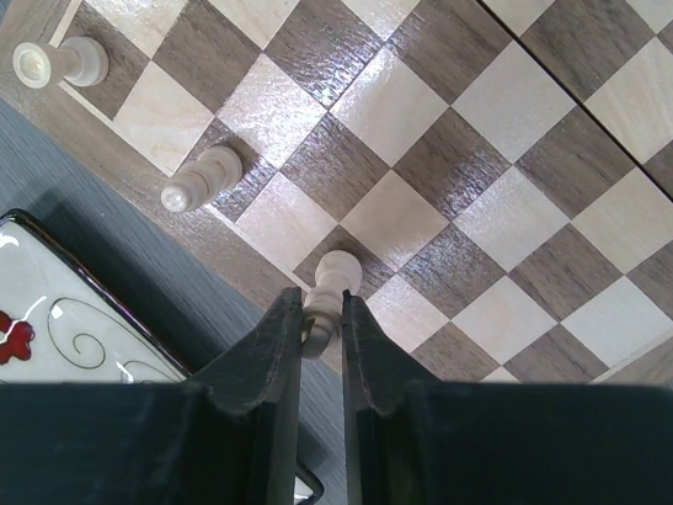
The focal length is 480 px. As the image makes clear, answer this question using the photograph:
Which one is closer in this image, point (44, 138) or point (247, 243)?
point (247, 243)

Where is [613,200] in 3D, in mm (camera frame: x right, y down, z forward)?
(98, -19, 170)

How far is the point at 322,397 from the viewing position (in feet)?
0.84

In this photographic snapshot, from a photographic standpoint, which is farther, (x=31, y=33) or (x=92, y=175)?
(x=92, y=175)

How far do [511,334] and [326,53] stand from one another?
0.13m

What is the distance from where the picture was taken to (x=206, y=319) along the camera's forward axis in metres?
0.24

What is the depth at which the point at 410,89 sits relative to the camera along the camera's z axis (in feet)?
0.54

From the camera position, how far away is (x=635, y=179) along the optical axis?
0.17 m

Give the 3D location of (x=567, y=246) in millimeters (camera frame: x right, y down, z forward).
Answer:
(86, -2, 179)

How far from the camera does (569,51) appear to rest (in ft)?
0.50

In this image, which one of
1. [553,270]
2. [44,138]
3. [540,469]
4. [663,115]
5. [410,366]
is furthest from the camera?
[44,138]

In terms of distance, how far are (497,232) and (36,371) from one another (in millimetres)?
250

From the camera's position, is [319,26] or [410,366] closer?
[410,366]

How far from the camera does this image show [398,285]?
0.20 m

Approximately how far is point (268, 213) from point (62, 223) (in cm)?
11.7

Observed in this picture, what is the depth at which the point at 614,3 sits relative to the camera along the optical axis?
0.15m

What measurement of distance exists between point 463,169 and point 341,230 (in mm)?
51

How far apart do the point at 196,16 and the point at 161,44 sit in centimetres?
1.7

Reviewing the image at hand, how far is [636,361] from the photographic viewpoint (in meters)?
0.19

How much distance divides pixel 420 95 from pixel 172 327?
0.17 meters

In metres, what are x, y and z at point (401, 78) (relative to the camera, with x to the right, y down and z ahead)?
(0.022, -0.060, 0.163)

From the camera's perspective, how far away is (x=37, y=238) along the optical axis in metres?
0.21

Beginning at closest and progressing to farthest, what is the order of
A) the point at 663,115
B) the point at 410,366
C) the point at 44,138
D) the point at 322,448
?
the point at 410,366, the point at 663,115, the point at 44,138, the point at 322,448
